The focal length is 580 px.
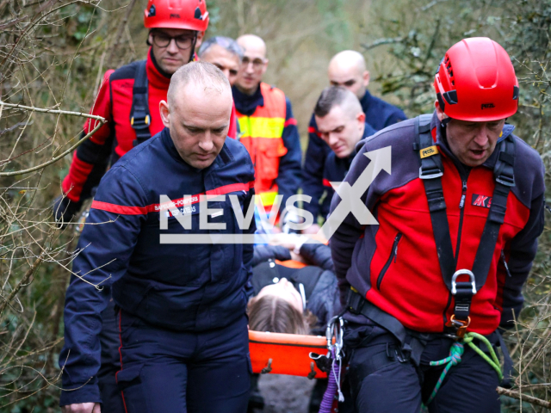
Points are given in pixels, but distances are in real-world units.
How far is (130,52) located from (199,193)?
3.17 metres

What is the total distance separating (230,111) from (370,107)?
9.42ft

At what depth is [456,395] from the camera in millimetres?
2750

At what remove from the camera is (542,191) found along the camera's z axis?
8.86 feet

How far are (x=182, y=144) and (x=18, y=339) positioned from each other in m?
2.39

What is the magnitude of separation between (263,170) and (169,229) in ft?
8.71

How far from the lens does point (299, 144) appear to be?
555cm

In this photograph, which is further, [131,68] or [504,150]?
[131,68]

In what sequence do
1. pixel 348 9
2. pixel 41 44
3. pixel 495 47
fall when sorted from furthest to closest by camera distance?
pixel 348 9, pixel 41 44, pixel 495 47

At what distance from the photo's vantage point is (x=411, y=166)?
8.74 feet

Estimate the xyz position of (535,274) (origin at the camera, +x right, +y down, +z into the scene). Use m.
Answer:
(1.69, 0.44, 3.76)

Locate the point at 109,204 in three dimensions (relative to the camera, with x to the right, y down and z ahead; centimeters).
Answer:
(-71, -1, 250)

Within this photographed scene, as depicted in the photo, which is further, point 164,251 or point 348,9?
point 348,9

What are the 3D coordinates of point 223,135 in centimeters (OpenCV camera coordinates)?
(-24, -32, 262)

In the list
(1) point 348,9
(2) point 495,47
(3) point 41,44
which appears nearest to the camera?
(2) point 495,47

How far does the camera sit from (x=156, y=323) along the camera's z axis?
2715mm

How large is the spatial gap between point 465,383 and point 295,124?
3279 mm

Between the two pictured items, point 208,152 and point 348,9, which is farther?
point 348,9

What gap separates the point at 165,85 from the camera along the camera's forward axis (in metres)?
3.71

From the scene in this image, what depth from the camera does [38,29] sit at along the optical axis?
3.33m

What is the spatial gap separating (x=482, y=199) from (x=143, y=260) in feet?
5.12

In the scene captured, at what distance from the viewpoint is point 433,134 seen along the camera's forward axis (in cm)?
267

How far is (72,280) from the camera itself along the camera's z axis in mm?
2447
